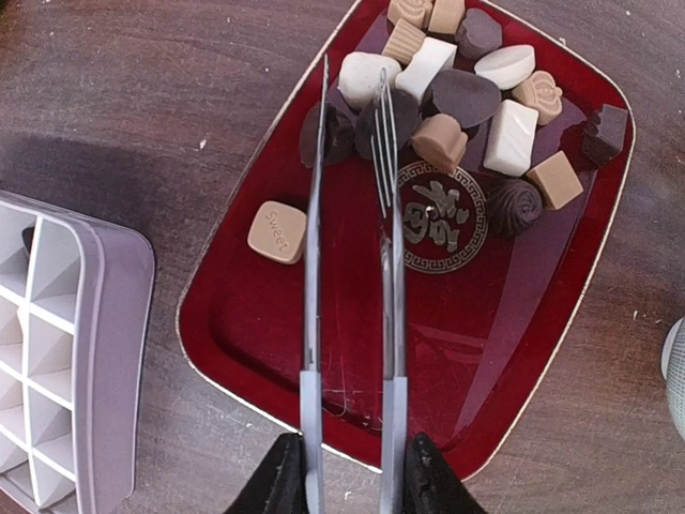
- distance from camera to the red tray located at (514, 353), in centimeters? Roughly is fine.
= 17
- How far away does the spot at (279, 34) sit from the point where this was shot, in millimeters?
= 179
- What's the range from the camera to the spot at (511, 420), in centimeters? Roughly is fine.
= 15
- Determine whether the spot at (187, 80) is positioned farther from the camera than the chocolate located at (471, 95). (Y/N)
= Y
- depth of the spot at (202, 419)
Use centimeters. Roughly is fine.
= 17
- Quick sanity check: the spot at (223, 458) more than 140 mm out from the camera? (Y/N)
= Y
